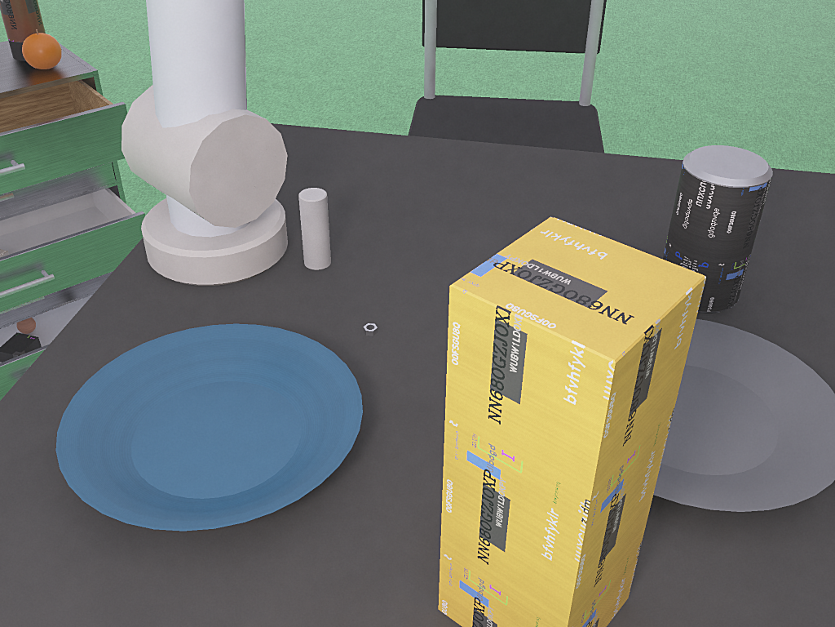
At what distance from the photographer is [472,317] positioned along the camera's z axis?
352 mm

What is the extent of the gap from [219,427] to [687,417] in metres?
0.323

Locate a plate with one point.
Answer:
[209, 427]

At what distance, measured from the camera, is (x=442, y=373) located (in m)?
0.645

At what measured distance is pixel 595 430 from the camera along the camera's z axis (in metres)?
0.335

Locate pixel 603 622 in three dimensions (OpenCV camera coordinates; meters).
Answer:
(0.099, 0.165, 0.463)

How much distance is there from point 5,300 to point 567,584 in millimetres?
1617

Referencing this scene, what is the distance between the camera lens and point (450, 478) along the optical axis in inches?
16.31

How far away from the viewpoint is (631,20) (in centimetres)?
410.9

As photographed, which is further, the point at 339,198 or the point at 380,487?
the point at 339,198

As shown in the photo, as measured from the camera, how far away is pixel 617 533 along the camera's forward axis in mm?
411

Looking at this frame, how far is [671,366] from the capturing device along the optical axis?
37.2 centimetres

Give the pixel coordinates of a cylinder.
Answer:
[315,228]

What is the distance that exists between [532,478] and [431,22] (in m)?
1.812

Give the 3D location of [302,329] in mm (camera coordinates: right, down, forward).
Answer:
(-91, 13, 688)

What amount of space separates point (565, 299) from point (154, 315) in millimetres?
449

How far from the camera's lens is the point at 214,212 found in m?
0.696

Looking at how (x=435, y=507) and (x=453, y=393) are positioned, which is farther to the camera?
(x=435, y=507)

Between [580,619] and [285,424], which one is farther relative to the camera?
[285,424]
